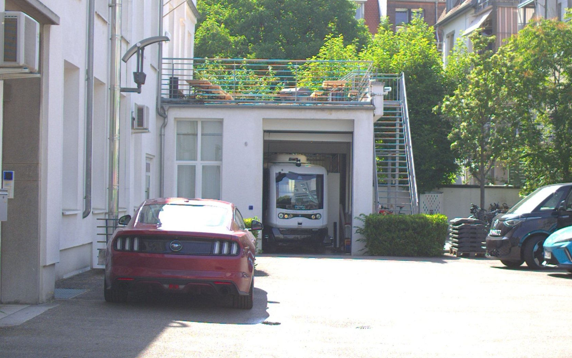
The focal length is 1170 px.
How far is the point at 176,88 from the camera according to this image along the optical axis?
34.5 meters

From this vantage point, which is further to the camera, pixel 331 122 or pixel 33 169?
pixel 331 122

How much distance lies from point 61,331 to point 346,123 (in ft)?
67.1

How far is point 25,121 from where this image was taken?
1436 centimetres

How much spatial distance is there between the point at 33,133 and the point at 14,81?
257cm

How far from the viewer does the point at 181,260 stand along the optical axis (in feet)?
46.5

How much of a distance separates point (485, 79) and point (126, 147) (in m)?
18.2

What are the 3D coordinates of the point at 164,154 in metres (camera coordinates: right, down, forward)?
(-3.17, -0.63, 30.70)

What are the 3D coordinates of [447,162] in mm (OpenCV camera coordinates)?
(5784, -581, 42007)

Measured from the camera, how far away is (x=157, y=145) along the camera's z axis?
2904 centimetres

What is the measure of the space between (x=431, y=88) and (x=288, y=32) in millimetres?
19146

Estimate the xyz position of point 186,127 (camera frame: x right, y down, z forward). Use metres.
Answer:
(-2.68, -1.38, 31.73)

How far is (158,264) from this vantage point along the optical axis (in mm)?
14209

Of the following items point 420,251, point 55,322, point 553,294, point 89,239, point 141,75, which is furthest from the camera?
point 420,251

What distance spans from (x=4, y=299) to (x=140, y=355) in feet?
7.45

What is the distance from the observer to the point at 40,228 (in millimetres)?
14369

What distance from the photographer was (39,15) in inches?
537

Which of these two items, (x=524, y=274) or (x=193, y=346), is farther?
(x=524, y=274)

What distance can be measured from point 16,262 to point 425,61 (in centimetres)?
2982

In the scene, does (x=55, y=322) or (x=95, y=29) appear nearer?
(x=55, y=322)

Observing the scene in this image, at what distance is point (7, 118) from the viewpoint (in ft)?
39.2

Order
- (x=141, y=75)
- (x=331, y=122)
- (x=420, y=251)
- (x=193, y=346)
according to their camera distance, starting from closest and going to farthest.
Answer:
(x=193, y=346), (x=141, y=75), (x=420, y=251), (x=331, y=122)

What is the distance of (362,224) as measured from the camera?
3468 centimetres
